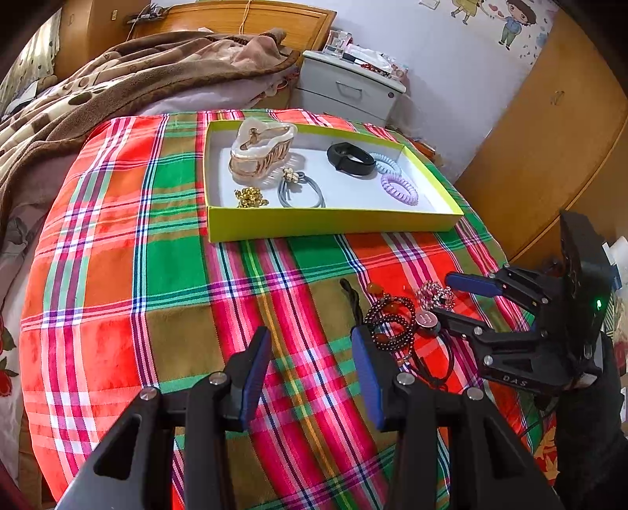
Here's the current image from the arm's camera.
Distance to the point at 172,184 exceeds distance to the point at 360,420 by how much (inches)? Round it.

2 in

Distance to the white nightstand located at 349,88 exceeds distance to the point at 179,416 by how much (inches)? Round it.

25 in

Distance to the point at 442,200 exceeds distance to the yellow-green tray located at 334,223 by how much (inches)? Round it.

3 in

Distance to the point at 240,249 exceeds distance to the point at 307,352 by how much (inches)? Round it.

1 in

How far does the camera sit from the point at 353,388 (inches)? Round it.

5 in

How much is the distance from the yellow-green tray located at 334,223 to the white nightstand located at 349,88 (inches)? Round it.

33 in

